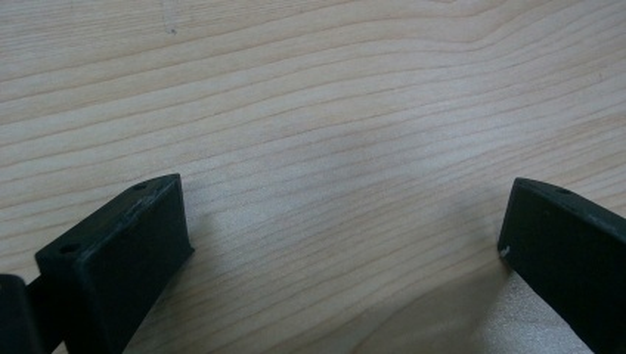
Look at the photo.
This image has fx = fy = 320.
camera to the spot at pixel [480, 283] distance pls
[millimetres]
93 millimetres.
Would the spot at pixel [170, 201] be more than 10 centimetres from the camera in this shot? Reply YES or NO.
NO.
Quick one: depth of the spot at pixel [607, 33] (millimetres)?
134 millimetres.
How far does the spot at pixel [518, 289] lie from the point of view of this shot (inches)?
3.6 inches.
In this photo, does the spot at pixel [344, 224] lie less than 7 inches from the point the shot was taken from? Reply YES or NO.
YES.
